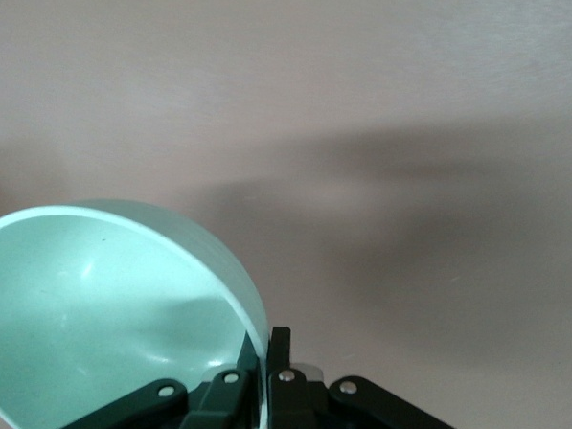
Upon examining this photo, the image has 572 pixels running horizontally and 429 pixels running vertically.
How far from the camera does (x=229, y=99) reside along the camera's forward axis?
258 mm

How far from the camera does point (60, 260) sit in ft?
0.59

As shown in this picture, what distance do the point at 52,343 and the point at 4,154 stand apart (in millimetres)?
303

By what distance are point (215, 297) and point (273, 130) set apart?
0.12 metres

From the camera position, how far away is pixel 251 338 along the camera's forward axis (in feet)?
0.44

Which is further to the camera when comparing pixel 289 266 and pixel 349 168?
pixel 289 266

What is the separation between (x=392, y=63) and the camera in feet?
0.68

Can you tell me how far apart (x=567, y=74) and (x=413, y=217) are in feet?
0.34

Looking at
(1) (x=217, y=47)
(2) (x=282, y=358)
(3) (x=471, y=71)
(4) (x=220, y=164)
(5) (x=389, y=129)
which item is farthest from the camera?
(4) (x=220, y=164)

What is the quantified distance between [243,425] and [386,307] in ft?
0.54

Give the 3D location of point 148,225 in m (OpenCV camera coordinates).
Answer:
(-0.049, 0.004, 0.133)

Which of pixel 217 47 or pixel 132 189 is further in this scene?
pixel 132 189

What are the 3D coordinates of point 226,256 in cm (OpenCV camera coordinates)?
(-2.4, 1.7, 15.1)

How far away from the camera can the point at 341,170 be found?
0.24m

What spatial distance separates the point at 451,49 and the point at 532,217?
102 millimetres

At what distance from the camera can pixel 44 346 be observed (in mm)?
180

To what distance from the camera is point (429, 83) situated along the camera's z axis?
202 millimetres

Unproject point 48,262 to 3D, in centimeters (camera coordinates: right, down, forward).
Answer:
(-11.2, 2.3, 17.6)

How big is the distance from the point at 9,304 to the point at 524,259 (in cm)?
26.4

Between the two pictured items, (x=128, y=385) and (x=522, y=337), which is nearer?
(x=128, y=385)

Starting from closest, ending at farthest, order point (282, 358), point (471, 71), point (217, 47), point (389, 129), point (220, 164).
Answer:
1. point (282, 358)
2. point (471, 71)
3. point (389, 129)
4. point (217, 47)
5. point (220, 164)

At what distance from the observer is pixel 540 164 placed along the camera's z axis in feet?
0.63

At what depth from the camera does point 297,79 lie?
0.23 meters
